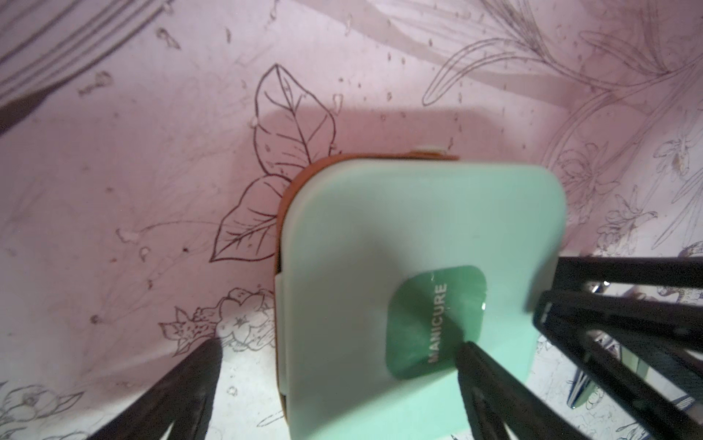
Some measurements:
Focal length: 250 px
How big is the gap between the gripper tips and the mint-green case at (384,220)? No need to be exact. around 6 cm
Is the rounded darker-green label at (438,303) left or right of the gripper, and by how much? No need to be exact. right by 3 cm
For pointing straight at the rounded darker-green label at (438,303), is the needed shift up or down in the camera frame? up
